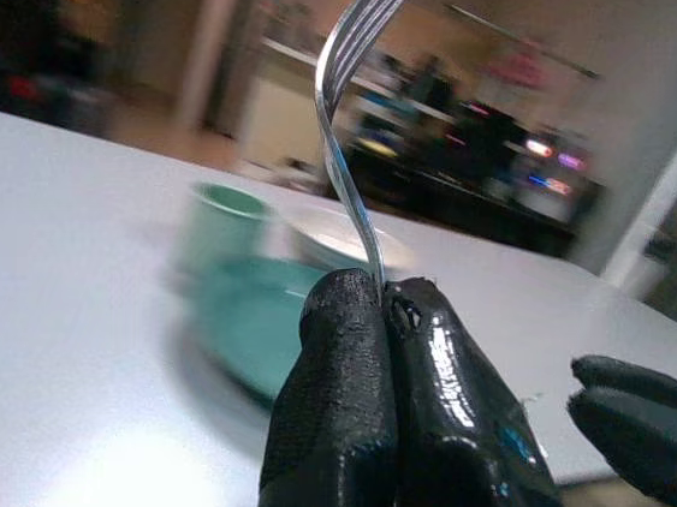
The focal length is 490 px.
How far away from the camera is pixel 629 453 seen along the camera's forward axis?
0.17 meters

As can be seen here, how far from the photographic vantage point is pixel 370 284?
0.294ft

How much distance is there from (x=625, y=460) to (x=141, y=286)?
0.35 m

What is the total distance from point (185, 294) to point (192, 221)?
7.1cm

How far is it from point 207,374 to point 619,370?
0.24 m

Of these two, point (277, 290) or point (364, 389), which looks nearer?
point (364, 389)

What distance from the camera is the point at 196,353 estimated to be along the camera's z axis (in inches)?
13.63

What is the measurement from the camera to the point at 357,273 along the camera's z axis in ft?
0.30

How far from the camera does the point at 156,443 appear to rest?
10.48 inches

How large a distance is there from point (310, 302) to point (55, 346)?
0.28 metres

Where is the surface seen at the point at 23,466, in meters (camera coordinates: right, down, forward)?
(-0.148, 0.100, 0.229)

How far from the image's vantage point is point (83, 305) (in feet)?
1.15

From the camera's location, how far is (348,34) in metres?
0.10

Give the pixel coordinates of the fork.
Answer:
(326, 83)

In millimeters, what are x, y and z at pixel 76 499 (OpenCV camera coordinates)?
(-120, 113, 224)

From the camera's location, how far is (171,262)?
0.45m

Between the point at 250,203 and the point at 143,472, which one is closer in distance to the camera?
the point at 143,472

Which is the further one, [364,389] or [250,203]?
[250,203]
